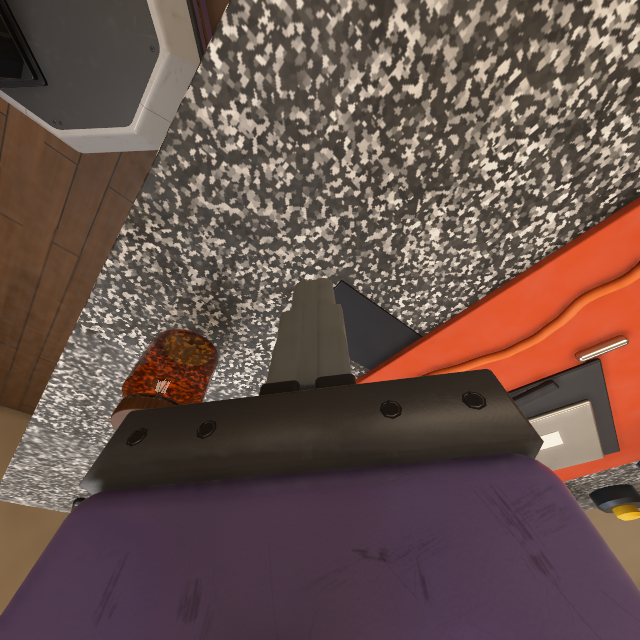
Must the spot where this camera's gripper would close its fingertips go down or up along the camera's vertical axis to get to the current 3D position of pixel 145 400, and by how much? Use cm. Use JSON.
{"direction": "down", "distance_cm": 8.1}

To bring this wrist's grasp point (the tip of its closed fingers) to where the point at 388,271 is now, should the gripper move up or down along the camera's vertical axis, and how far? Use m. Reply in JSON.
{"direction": "up", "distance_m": 0.037}

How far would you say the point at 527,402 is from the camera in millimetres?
361

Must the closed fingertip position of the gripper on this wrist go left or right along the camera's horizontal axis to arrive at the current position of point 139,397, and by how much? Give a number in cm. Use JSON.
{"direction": "left", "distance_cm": 15.7}

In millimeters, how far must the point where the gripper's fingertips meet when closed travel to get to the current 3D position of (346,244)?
111

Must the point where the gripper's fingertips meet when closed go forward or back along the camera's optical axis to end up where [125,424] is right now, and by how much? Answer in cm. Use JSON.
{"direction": "back", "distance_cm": 8.4}

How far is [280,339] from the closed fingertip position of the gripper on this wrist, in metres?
0.054

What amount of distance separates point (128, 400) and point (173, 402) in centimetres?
3.5

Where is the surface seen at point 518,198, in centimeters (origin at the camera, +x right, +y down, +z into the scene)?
(16.4, -10.0, 22.1)

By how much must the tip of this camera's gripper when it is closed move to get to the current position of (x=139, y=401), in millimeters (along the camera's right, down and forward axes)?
(-155, 82, 81)

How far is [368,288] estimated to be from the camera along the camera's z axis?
27.4 centimetres

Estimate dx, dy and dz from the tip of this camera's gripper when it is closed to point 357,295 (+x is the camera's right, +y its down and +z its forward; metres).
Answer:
(0.040, -0.014, 0.122)

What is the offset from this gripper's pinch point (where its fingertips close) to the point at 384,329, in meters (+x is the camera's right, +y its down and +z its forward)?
(0.075, 0.021, 0.152)

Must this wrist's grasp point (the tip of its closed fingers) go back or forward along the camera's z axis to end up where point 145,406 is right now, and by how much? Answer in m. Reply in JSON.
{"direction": "forward", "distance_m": 0.077}

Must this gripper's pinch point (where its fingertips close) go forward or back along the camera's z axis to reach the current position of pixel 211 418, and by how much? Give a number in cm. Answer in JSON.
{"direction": "back", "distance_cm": 8.7}

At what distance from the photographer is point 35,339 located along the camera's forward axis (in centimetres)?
130.9

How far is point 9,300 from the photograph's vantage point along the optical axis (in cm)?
116.5

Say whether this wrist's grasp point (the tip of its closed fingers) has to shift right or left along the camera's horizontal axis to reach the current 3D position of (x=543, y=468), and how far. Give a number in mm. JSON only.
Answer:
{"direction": "right", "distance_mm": 40}

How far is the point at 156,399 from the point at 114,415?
0.036 meters
